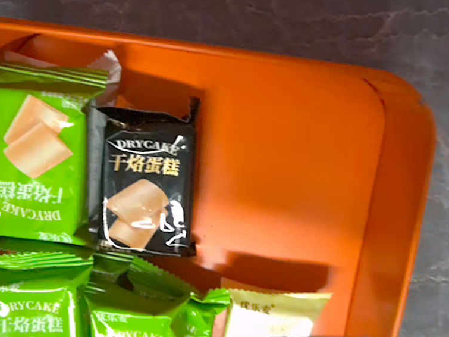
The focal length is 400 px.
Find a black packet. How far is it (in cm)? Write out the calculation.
Pixel: (141, 145)
Edges: (143, 253), (144, 110)
Apparent size = sqrt((144 - 143)^2 + (253 - 110)^2) = 143 px
True size: about 6.4 cm
Depth = focal length * true size / apparent size = 400 * 6.4 / 143 = 17.9 cm
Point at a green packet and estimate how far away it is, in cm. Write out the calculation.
Pixel: (34, 100)
Edges: (26, 237), (44, 68)
Apparent size = sqrt((44 - 26)^2 + (237 - 68)^2) = 170 px
True size: about 7.1 cm
Depth = focal length * true size / apparent size = 400 * 7.1 / 170 = 16.7 cm
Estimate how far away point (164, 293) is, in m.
0.201
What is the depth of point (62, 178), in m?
0.177
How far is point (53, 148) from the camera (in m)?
0.175
